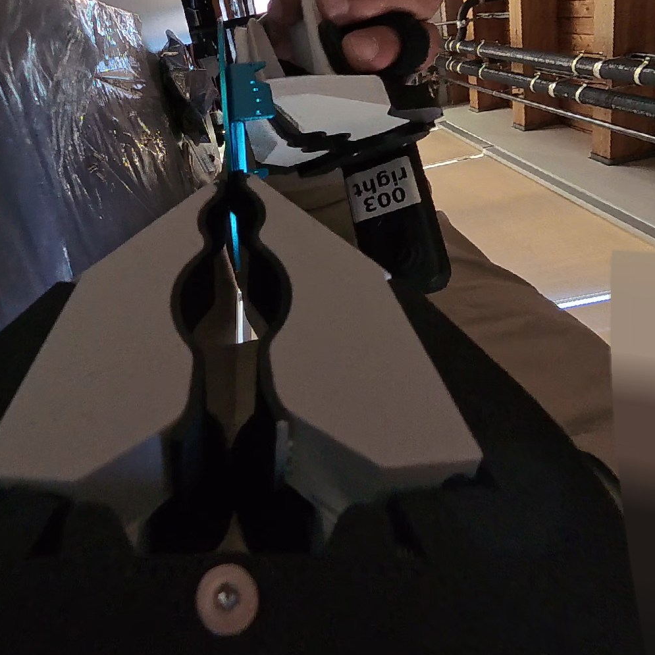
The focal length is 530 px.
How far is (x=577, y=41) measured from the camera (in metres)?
4.357

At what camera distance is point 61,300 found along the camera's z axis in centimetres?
8.5

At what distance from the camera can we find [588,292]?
2968mm

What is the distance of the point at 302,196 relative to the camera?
0.381 m

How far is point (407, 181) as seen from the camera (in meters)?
0.298

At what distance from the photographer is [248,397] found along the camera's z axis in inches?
13.17

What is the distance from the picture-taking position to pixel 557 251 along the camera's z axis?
3.326 meters

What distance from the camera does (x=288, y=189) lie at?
1.214 ft

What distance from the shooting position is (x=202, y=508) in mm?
180

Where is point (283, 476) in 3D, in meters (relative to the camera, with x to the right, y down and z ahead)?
(-0.007, 0.020, 0.080)

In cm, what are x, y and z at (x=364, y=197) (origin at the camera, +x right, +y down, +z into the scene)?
(2.0, -7.8, 30.5)

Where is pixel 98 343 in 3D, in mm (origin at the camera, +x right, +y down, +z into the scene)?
(-36, 2, 79)
